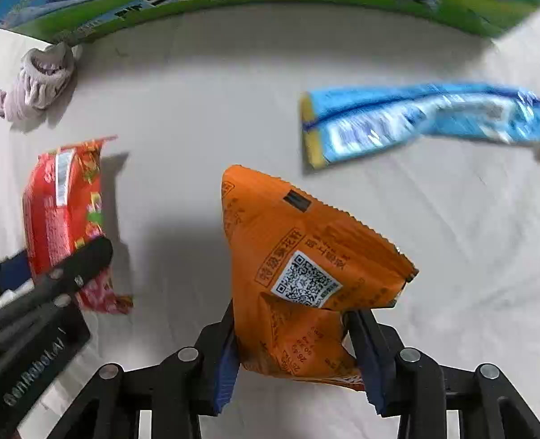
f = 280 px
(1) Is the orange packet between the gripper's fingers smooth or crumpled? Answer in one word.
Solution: crumpled
(2) What distance is there between the orange snack packet at [295, 266] and the red packet at [64, 213] in millimeters? Tell me briefly.
Solution: Just about 134 mm.
(3) The spot at [261, 351] is how far from the camera in millimeters? Tell me briefly.
Solution: Maybe 85 mm.
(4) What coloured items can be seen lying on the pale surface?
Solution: orange, red and blue packets; a green-edged item
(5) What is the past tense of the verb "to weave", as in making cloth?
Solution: wove
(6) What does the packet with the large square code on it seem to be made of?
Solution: It seems to be made of thin, shiny plastic or foil wrapping.
(7) Say the depth of the orange snack packet at [295, 266]. I need it in millimeters. Tell me briefly.
Solution: Estimated at 75 mm.
(8) how far between the blue packet at [426, 120] and the spot at [188, 30]
I need it in millimeters. Tell me briefly.
Solution: 150 mm or so.
